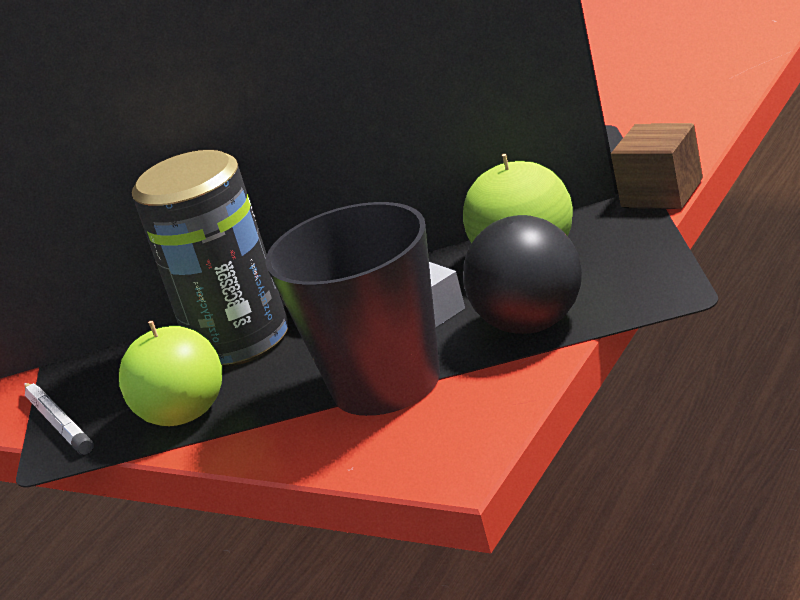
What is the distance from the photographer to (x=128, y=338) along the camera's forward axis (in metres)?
1.04

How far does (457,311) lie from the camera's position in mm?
968

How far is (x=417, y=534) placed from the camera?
82.4 centimetres

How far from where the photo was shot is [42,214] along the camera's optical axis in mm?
994

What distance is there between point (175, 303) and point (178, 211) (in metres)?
0.07

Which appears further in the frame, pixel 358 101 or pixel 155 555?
pixel 155 555

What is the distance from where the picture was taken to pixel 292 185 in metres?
1.01

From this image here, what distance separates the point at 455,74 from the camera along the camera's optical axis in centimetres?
99.7

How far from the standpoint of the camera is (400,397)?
0.89 m

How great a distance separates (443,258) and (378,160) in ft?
0.26

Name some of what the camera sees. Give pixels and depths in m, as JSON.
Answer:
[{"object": "pencil", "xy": [59, 419], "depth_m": 0.954}, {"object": "cup", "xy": [365, 311], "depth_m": 0.846}]

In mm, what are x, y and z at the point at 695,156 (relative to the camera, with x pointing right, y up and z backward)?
(193, 94, -1030)

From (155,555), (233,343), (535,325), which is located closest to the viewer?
(535,325)

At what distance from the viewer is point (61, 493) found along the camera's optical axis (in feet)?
8.19

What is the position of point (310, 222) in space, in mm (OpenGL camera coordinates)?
(-52, 45, -908)

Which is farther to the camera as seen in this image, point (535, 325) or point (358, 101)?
point (358, 101)

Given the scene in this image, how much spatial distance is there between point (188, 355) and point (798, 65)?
56.0 centimetres

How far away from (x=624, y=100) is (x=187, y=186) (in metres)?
0.41
